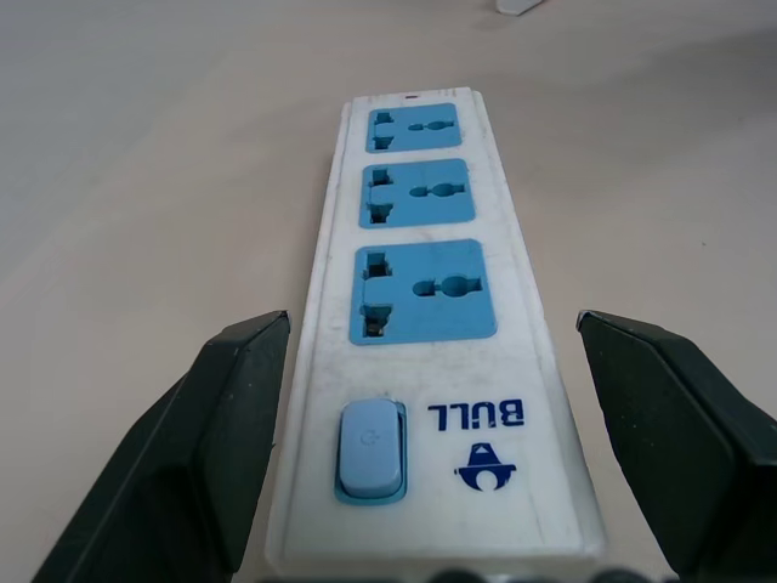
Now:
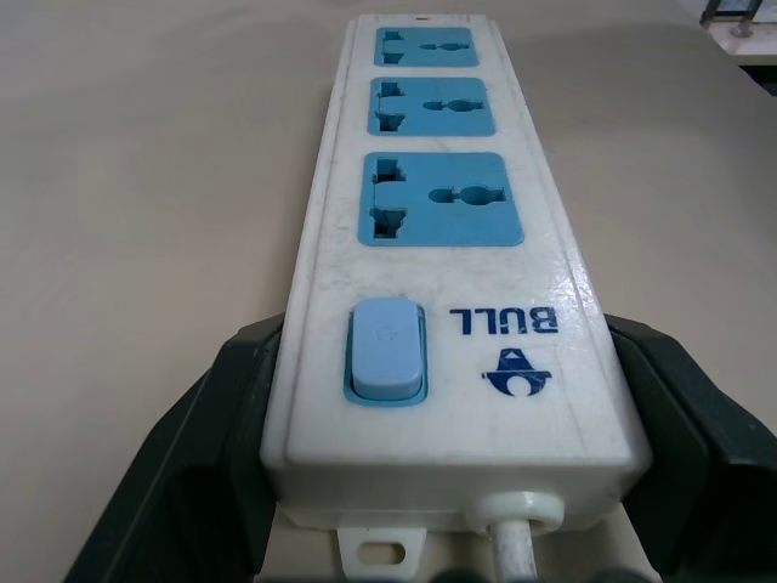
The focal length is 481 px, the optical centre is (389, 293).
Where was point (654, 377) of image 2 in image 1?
on the gripper
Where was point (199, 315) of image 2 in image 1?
hidden
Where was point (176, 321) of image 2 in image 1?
hidden
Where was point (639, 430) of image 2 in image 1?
on the gripper
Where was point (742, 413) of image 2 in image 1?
on the gripper
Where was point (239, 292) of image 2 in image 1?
hidden
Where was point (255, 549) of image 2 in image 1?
on the gripper
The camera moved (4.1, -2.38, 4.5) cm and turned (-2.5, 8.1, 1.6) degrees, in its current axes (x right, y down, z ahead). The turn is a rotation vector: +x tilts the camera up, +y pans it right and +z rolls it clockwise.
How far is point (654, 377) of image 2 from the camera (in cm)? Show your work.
Match in image 1: it moves with the camera, so can't triangulate
Estimated depth ≈ 6.9 cm
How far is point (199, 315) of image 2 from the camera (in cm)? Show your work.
Match in image 1: hidden, so can't triangulate
Estimated depth ≈ 12.4 cm
